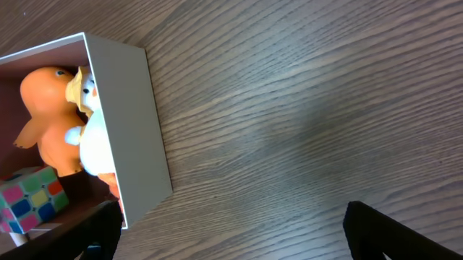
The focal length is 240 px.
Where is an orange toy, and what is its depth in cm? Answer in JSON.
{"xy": [55, 118], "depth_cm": 28.0}
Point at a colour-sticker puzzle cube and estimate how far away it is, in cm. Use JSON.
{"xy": [32, 195], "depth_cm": 27.7}
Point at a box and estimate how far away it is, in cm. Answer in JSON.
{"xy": [116, 60], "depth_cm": 24.2}
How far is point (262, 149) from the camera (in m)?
0.274
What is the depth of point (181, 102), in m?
0.293
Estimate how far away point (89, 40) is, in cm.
21.7
